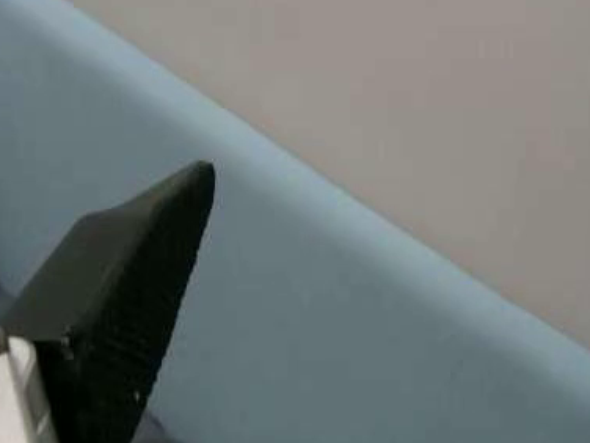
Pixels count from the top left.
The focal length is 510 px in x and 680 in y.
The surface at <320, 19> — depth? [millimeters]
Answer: 811
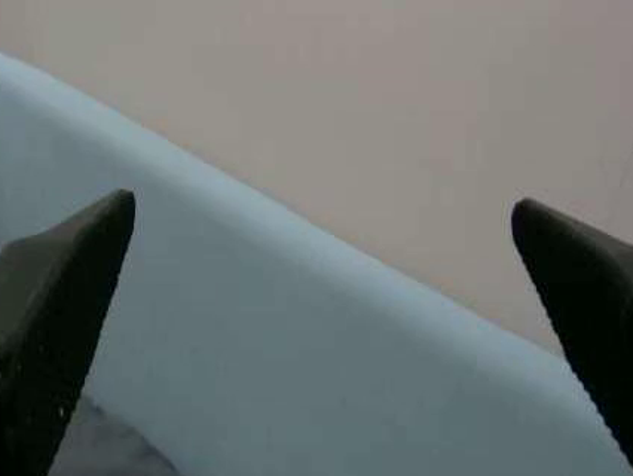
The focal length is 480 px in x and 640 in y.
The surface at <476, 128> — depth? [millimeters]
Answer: 440
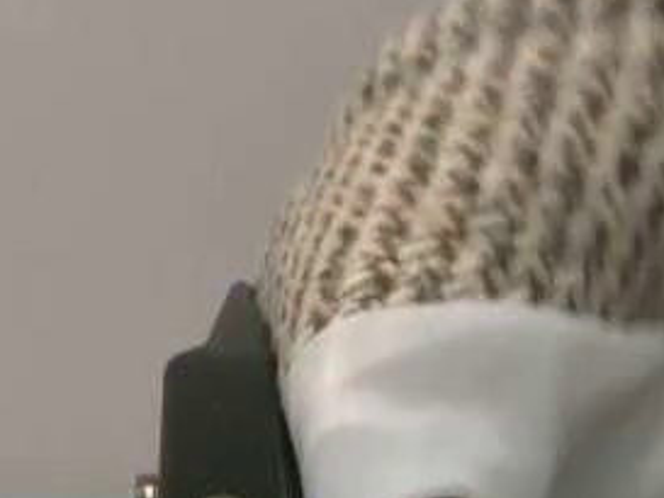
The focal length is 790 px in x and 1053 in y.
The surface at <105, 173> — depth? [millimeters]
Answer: 505
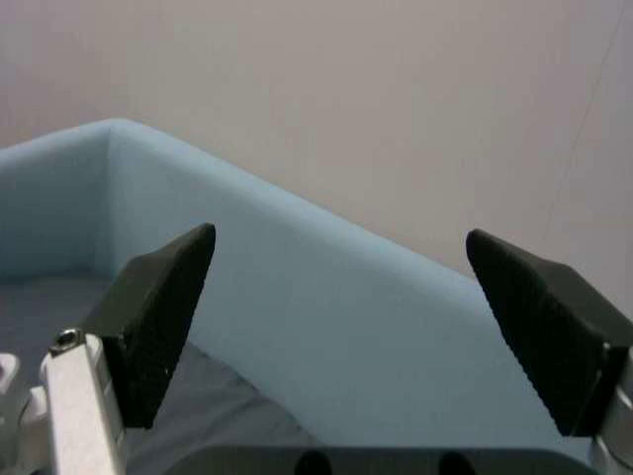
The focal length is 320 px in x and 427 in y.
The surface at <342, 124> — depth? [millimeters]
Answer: 453
